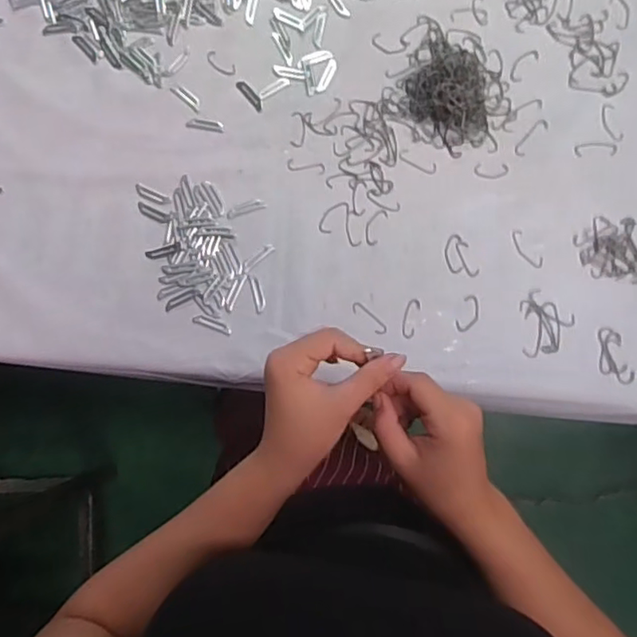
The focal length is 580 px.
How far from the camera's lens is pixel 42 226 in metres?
0.597

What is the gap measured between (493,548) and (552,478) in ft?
4.143

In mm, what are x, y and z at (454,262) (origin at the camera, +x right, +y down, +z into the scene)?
(136, -56, 596)

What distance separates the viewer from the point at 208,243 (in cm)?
59.5

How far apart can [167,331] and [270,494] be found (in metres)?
0.264

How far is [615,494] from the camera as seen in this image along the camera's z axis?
151.9 cm

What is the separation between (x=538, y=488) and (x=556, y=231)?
1.122 m

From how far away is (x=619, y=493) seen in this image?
1515 millimetres

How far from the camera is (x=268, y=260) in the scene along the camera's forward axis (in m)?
0.593

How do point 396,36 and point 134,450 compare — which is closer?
point 396,36

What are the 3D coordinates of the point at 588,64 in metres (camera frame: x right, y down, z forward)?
(0.278, -0.263, 0.622)

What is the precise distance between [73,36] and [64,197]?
0.594 feet

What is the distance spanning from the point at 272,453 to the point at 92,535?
1041mm

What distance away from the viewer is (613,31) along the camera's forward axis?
24.62 inches

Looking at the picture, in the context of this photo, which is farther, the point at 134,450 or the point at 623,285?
the point at 134,450

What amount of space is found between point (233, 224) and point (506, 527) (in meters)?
0.378

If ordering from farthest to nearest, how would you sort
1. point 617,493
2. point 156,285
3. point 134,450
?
point 617,493 > point 134,450 > point 156,285

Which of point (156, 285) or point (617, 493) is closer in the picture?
point (156, 285)

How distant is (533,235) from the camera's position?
60.1 centimetres

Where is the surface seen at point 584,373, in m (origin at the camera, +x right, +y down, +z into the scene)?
(0.258, 0.054, 0.584)

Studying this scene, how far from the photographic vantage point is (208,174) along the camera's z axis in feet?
1.993

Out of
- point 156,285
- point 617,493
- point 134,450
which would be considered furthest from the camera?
point 617,493

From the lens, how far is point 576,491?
5.004 feet
